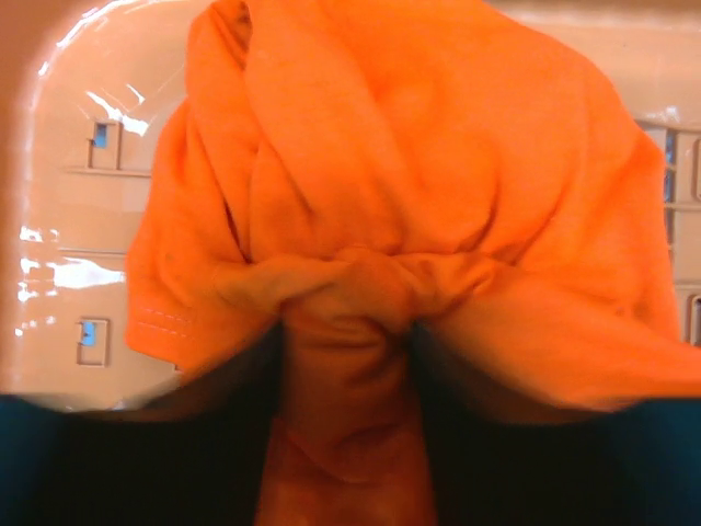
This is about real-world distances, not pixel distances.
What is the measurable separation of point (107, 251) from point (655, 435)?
173 mm

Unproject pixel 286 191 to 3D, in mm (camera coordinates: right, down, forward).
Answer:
(-18, -22, 123)

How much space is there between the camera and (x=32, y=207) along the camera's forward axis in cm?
15.9

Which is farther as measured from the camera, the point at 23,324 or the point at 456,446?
the point at 23,324

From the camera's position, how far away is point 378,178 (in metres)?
0.122

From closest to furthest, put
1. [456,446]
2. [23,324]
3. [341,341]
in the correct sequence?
[456,446], [341,341], [23,324]

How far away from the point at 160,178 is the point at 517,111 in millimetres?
112

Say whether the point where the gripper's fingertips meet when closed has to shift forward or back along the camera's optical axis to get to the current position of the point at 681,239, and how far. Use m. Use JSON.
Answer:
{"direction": "forward", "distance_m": 0.025}

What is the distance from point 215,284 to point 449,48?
100 mm

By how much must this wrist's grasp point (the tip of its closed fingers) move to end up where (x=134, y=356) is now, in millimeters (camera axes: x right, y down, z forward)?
(-80, 14, 12)

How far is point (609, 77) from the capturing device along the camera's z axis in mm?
172

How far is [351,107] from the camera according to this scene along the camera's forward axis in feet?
0.399

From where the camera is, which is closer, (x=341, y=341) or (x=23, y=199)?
(x=341, y=341)

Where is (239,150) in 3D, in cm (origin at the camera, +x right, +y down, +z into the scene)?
(-3.3, -3.5, 12.7)

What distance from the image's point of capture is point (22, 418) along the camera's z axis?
0.036 m

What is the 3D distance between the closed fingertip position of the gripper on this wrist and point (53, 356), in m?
0.111

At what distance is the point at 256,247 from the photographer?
0.124 meters

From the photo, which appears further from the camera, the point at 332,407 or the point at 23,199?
the point at 23,199

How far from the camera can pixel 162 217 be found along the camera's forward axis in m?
0.130

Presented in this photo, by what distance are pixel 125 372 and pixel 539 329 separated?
0.146m

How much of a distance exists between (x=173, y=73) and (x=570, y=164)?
0.146 meters

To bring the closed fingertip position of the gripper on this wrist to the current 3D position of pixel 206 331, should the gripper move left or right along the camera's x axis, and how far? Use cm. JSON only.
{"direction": "left", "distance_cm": 4.2}

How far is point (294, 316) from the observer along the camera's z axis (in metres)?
0.120

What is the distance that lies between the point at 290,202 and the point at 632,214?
0.109 meters

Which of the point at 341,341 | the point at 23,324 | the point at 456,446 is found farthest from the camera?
the point at 23,324

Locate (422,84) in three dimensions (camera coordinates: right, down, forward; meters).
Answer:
(0.022, -0.055, 0.129)

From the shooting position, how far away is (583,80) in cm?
13.5
